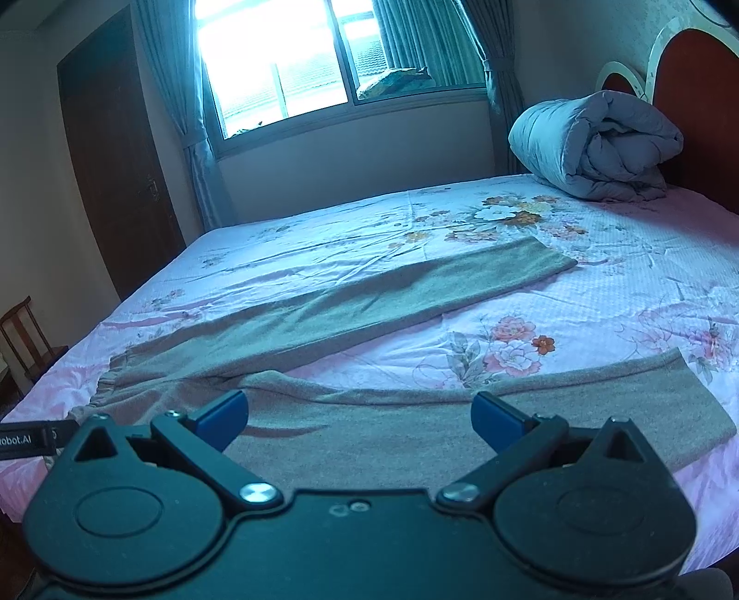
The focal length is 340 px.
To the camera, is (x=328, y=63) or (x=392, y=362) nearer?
(x=392, y=362)

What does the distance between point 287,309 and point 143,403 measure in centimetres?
28.6

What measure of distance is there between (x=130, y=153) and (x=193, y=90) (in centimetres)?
66.6

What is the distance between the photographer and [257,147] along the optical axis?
169.1 cm

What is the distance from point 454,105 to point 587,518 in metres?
1.92

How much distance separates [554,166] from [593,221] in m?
0.25

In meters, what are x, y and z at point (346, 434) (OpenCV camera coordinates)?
(-0.015, 0.116, 0.322)

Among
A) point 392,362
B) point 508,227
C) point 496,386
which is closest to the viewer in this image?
point 496,386

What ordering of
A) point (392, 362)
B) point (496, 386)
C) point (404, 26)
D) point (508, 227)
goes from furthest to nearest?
point (404, 26) > point (508, 227) > point (392, 362) > point (496, 386)

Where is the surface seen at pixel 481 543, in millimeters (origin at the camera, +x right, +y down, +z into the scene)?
(19, 37, 44)

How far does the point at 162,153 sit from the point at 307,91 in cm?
96.6

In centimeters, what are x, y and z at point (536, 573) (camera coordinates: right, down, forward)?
(2.6, 3.9, 3.6)

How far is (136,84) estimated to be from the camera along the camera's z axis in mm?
1455

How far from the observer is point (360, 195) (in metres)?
1.77

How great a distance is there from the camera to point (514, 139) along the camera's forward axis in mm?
1106

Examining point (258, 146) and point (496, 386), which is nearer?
point (496, 386)

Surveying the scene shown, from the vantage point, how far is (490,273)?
1.771 feet

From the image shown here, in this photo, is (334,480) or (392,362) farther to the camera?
(392,362)

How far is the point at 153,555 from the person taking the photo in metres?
0.04

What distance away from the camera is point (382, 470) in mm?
275

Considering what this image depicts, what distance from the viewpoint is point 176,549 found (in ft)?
0.13

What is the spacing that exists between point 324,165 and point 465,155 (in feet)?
2.48

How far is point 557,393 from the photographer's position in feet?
0.96
